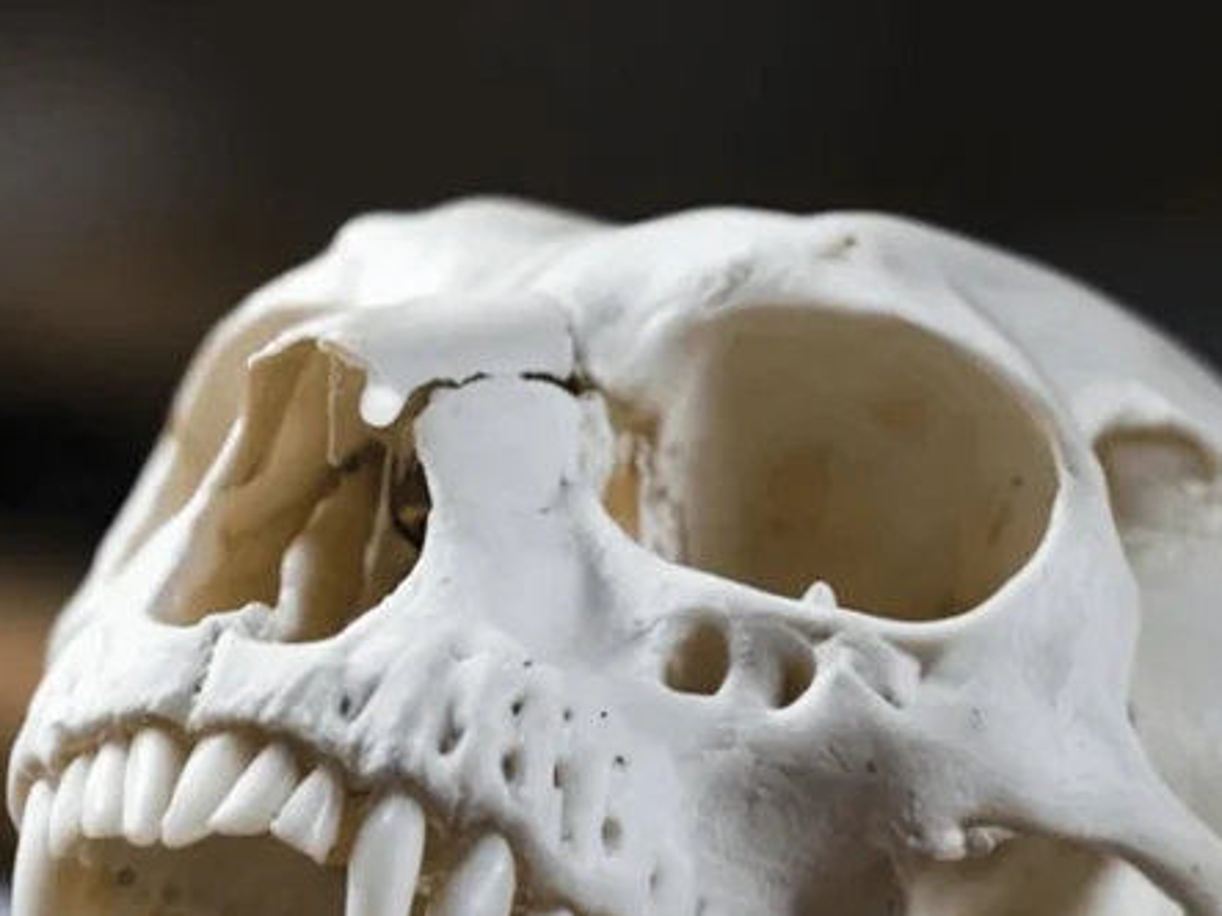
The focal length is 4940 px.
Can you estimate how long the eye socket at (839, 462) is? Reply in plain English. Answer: Looks like 54 mm.
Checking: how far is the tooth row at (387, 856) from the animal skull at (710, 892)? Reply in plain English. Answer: Estimated: 46 mm.
